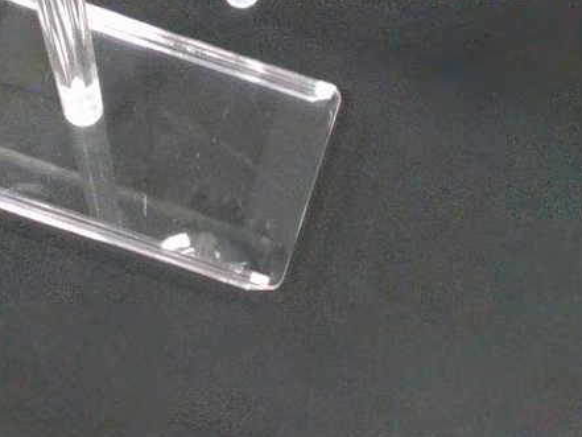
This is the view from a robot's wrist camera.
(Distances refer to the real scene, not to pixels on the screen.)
* **line length point (430, 205) to point (21, 160):** 16.7 centimeters.
* **point-to-point distance point (34, 200)–point (194, 168):** 6.4 centimeters.
* **Euclidean distance point (90, 302) to point (318, 60):** 14.4 centimeters.
* **range to point (34, 200):** 31.2 centimeters.
* **camera range to point (261, 391):** 30.0 centimeters.
